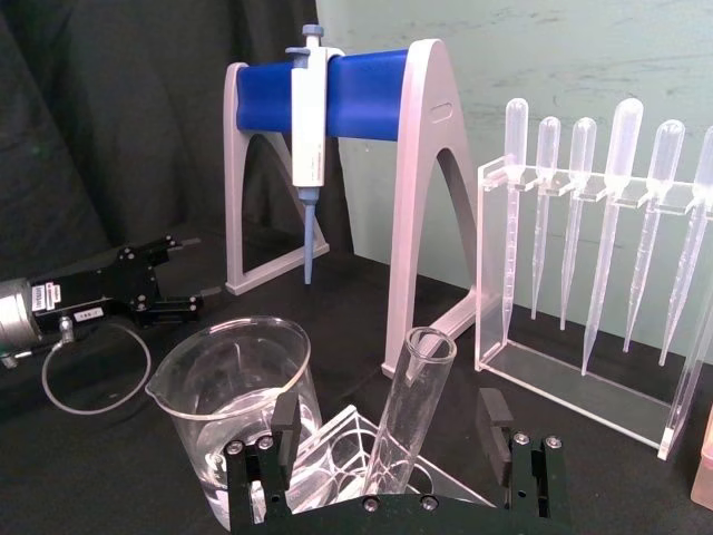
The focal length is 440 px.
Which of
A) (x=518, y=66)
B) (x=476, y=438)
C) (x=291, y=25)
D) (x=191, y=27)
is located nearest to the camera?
(x=476, y=438)

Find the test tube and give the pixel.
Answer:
(408, 410)

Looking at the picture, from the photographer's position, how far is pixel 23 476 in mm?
356

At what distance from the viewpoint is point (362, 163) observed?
969 millimetres

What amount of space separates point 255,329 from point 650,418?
30.1cm

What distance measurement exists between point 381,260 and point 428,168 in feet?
2.37

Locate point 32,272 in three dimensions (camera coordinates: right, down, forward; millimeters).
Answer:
(-531, 7, 715)

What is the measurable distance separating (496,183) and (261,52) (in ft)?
2.21

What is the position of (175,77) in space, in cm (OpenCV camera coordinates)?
(-31.9, -33.8, 77.0)

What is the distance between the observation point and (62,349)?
1.657 ft

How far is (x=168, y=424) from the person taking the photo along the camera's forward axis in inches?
15.27

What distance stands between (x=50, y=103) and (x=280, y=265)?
17.68 inches

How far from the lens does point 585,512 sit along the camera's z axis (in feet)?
0.93

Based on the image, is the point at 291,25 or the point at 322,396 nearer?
the point at 322,396

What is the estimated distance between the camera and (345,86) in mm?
384

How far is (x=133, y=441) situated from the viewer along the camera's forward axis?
14.74 inches

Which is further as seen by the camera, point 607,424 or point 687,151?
point 687,151

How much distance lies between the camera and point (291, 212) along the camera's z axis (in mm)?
998
